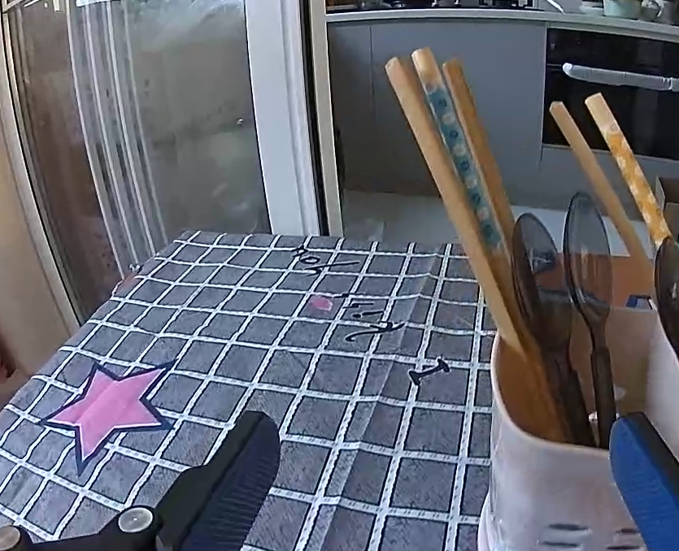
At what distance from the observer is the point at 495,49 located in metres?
1.641

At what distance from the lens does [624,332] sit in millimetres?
173

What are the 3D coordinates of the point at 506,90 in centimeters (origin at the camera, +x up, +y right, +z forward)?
(69.4, 59.4, 170.0)

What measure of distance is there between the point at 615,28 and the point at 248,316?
5.478 feet

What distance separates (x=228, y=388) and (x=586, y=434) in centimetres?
26.5

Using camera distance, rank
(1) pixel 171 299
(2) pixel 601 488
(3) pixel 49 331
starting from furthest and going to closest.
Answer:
1. (3) pixel 49 331
2. (1) pixel 171 299
3. (2) pixel 601 488

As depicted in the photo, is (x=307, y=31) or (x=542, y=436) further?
(x=307, y=31)

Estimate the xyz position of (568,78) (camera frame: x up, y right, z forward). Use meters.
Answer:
(0.723, 0.792, 1.570)

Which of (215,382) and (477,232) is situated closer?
(477,232)

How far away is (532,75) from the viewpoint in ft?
5.327

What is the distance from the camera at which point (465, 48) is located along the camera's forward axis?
1.687m

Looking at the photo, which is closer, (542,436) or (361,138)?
(542,436)

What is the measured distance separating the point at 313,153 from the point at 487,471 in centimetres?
39.0

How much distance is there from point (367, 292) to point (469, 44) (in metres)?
1.564

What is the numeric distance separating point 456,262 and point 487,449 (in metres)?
0.238

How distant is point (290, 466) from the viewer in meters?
0.291

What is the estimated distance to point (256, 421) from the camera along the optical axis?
0.102 meters

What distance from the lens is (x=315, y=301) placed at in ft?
1.472

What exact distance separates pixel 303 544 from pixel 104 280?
2.789 feet

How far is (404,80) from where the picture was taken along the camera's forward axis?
0.160 meters

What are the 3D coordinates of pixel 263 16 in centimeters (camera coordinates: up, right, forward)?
(26.8, -9.0, 47.5)

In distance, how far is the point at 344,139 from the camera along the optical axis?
2092 mm

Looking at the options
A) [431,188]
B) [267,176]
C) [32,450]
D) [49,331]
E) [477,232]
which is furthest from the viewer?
[431,188]
